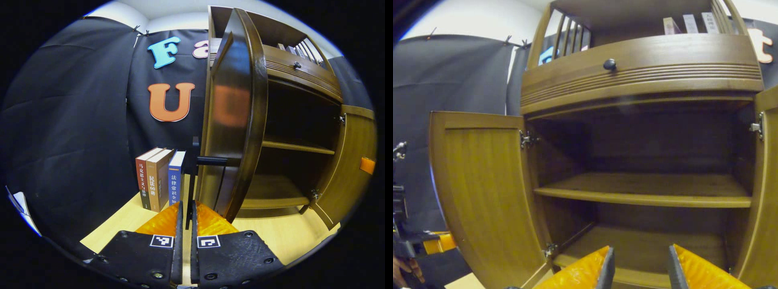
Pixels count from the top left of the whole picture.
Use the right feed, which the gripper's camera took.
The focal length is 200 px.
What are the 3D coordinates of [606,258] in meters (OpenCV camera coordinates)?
(0.010, 0.089, 0.114)

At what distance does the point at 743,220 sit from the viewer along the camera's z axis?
10.82 inches

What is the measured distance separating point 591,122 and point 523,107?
32.1 centimetres

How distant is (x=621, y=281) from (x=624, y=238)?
9.73 inches

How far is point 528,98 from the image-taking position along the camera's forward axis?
0.491 m

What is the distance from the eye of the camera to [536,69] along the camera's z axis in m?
0.494

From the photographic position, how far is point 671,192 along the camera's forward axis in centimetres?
37.7

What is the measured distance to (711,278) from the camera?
0.211 feet

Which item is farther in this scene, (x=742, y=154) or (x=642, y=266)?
(x=642, y=266)

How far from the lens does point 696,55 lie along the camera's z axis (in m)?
0.282

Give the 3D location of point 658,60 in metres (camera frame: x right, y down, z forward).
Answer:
(0.122, -0.185, 0.319)

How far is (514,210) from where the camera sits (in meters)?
0.468

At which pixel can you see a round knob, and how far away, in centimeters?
[610, 63], 35.6 centimeters

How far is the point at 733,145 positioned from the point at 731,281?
53.3cm

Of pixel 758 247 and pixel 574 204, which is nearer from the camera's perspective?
pixel 758 247

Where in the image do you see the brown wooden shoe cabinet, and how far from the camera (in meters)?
(640, 77), 0.336 meters

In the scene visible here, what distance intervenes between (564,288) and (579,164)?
643mm

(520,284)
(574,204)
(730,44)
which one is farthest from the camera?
(574,204)

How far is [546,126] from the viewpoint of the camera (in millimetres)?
591
